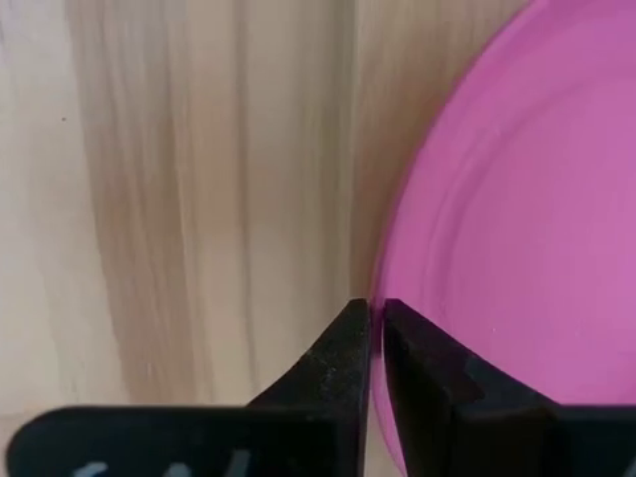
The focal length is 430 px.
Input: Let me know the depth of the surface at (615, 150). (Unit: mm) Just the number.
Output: 146
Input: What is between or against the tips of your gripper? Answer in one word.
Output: Plate
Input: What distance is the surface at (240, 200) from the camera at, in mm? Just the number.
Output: 165
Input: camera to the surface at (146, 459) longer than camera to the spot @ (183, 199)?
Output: no
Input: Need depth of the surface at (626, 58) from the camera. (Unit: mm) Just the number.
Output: 135
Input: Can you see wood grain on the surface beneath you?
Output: Yes, it's visible.
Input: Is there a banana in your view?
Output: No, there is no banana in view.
